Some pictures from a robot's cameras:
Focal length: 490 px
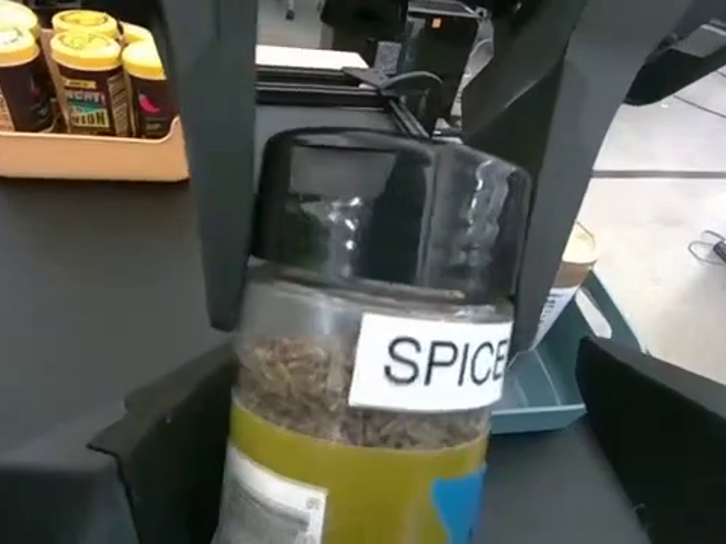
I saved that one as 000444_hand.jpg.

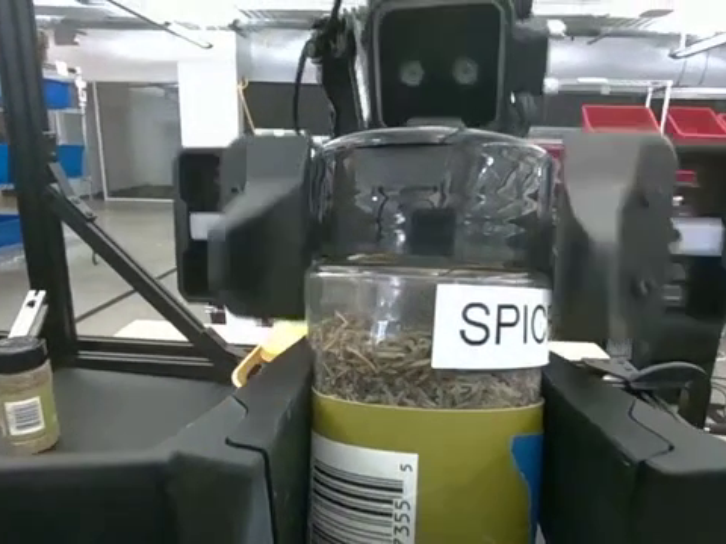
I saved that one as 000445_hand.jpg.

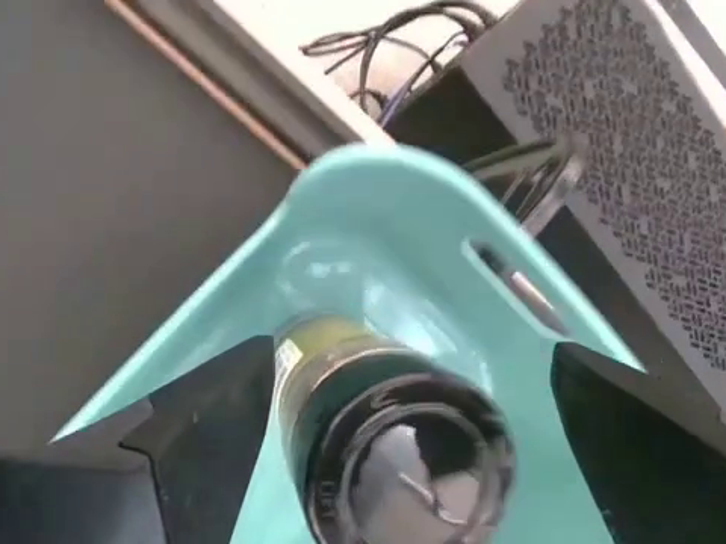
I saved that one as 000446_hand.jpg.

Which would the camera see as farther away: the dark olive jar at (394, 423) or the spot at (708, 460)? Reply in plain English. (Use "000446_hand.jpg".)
I'd go with the dark olive jar at (394, 423).
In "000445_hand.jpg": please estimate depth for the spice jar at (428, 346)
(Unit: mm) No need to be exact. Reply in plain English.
Around 74 mm.
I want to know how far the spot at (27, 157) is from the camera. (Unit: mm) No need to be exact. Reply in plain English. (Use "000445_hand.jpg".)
Depth: 566 mm.
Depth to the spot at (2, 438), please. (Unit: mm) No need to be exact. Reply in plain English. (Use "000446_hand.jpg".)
The camera is 171 mm from the spot at (2, 438).
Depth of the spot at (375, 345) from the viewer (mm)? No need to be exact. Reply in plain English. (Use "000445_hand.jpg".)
Estimated at 76 mm.
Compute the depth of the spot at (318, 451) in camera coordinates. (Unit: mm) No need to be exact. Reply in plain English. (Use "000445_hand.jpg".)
Close to 82 mm.
